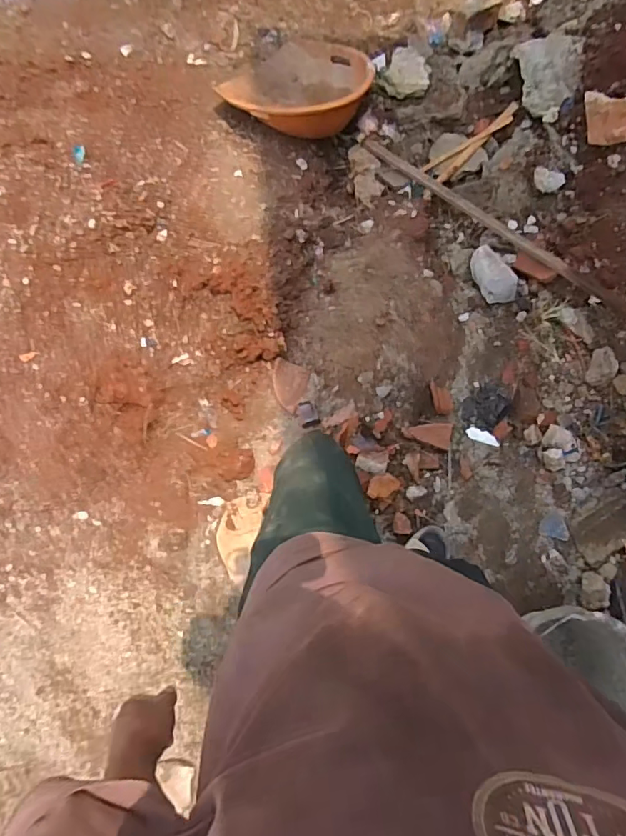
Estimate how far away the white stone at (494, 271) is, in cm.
140.9
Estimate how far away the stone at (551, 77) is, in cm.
157.9
